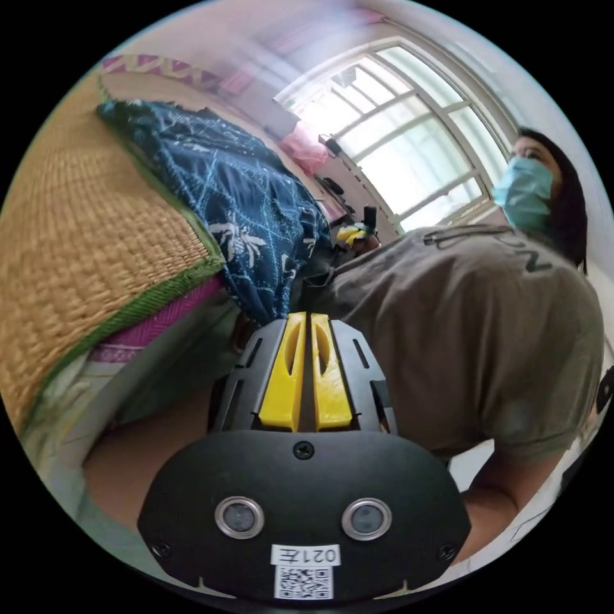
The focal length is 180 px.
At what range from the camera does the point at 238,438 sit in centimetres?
4.9

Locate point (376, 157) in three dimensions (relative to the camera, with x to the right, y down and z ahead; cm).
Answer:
(76.2, -177.7, 151.3)

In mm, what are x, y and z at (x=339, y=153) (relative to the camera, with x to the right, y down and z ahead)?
(324, -1754, 1495)

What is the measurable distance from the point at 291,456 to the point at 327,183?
2051 millimetres

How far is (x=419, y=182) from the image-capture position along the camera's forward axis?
1.533 metres

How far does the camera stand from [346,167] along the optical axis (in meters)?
1.533

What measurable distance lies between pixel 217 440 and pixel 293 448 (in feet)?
0.085

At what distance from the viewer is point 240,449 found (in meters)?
0.046

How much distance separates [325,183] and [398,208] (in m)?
0.937

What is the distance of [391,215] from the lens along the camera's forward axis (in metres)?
1.833

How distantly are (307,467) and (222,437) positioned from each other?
3.0 centimetres

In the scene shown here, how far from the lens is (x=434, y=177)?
142.9 cm

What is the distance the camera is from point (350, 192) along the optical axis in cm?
165.9

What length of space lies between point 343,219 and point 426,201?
1.101 m

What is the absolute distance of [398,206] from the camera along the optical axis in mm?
1774

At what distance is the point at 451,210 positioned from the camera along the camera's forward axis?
5.132 ft

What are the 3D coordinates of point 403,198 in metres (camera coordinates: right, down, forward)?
(1.108, -1.357, 1.710)
